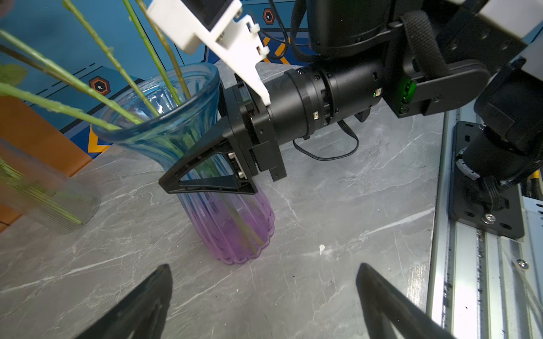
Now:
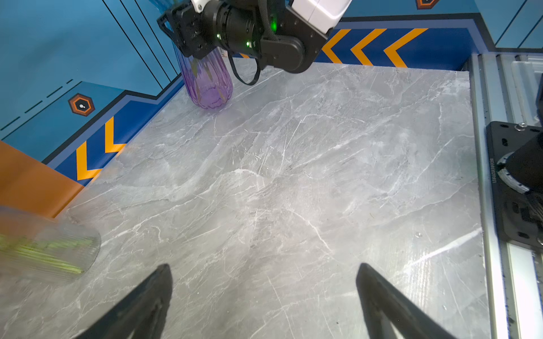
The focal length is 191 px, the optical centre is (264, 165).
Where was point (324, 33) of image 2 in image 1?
moved
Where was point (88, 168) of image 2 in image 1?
[98, 143]
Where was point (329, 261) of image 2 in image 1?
[295, 227]
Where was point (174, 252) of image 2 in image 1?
[161, 213]
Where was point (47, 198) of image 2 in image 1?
[60, 164]
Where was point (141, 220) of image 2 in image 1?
[137, 187]
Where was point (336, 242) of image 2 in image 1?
[303, 213]
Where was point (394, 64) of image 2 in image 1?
hidden
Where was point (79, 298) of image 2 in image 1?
[75, 244]
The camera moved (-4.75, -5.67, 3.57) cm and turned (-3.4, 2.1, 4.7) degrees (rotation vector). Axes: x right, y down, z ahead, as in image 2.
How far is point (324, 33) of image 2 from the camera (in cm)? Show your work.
Same point in image 1: it moved, so can't triangulate
Depth ~ 21.3 cm
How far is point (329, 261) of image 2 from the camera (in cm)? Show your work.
Same point in image 1: (295, 227)
Lens distortion: small, but non-square pixels can throw off triangulation
Depth ~ 26.5 cm
